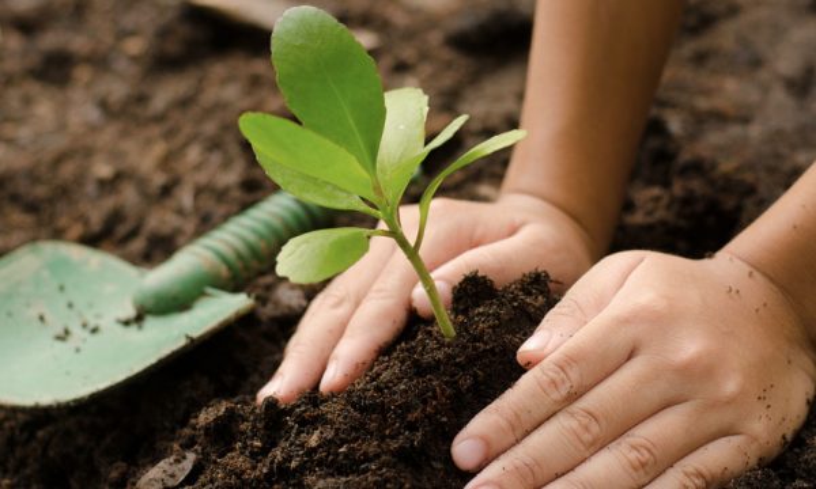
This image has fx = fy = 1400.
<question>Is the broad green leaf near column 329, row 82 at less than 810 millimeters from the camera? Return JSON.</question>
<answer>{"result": true}</answer>
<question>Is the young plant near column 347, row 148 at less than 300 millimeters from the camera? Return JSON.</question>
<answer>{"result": false}</answer>
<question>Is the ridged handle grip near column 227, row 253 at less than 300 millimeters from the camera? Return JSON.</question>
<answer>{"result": false}</answer>
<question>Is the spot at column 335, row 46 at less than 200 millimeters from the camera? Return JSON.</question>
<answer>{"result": false}</answer>
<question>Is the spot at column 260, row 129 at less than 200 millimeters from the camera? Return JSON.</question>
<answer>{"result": false}</answer>
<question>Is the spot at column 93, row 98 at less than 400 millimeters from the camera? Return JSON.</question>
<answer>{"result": false}</answer>
